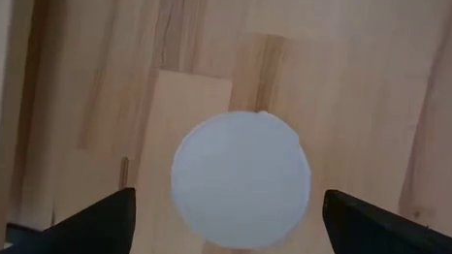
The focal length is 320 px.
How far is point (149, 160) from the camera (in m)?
0.174
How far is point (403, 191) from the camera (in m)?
0.157
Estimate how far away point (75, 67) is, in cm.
17.6
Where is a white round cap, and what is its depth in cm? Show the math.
Position in the image: (242, 178)
Edges: (172, 180), (309, 180)
Size in pixels = 309 − 172 = 137 px
Actual size ≈ 4.4 cm
Distance from the camera = focal length × actual size / size in pixels = 320 × 4.4 / 137 = 10.3 cm
